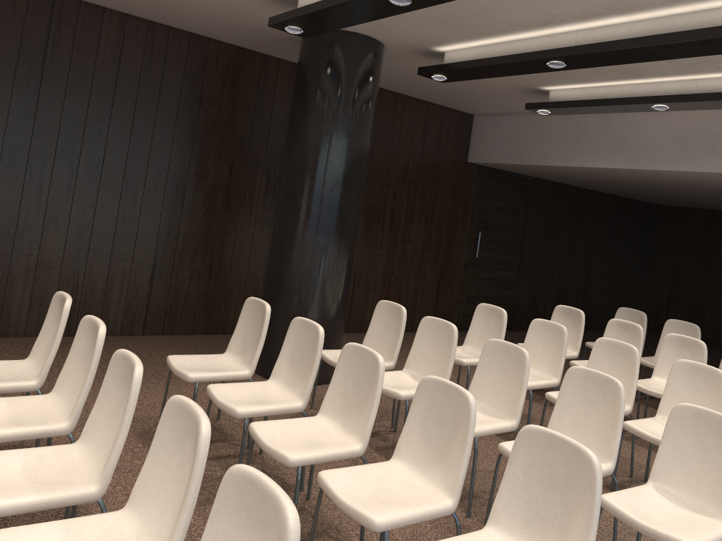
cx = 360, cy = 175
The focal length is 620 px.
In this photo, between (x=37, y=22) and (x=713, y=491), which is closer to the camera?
(x=713, y=491)

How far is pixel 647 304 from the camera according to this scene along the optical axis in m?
12.1

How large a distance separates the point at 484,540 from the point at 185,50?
5.39 m

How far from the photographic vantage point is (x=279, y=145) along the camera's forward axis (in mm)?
7098

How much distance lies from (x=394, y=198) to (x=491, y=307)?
2778 millimetres

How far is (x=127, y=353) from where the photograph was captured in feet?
8.34

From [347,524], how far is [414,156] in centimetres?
561

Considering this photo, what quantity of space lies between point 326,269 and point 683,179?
4491 mm

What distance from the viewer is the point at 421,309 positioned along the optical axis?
8548 millimetres

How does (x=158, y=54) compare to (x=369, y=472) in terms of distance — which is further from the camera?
(x=158, y=54)

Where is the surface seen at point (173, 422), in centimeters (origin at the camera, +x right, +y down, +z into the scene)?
(-65, 85, 213)

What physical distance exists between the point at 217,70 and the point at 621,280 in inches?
340

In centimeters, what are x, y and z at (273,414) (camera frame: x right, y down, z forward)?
(-48, 131, 338)

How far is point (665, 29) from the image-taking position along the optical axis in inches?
160

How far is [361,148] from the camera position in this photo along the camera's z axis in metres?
5.62

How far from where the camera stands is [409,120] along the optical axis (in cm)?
825

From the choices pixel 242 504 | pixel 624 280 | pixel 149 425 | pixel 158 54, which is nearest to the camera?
pixel 242 504

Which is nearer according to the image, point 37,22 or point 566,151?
point 37,22

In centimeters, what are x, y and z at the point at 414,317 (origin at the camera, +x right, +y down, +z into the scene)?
(74, 195, 847)

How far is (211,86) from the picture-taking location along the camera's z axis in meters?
6.58

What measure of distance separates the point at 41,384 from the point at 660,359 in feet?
16.3

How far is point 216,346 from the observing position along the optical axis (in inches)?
246

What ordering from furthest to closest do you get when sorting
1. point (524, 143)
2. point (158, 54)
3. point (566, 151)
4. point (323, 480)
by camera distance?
point (524, 143), point (566, 151), point (158, 54), point (323, 480)
